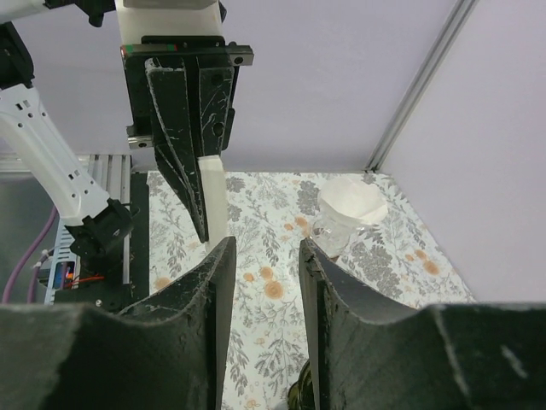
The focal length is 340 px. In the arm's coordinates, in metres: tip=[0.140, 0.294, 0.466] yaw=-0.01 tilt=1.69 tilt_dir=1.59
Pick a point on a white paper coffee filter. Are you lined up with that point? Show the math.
White paper coffee filter: pixel (355, 202)
Where the gripper would land if lowered vertically: below the picture
Gap right in the picture ≈ 0.200 m
Gap up in the picture ≈ 0.302 m
Picture right, in the arm's axes = (cos(yaw), sin(yaw)) = (cos(-0.01), sin(-0.01)) = (1.000, -0.010)
Picture up, in the arm's axes = (-sin(yaw), cos(yaw)) = (0.010, 1.000)
Move = gap right × picture right + gap up × picture up = 0.200 × (1.000, -0.010) + 0.302 × (0.010, 1.000) = (0.203, 0.300) m
Goal = tip + move = (0.140, 0.294) + (0.203, 0.300) = (0.343, 0.594) m
Distance to move = √(0.203² + 0.300²) = 0.362 m
Lined up (within 0.02 m)? 0.362 ≥ 0.02, so no
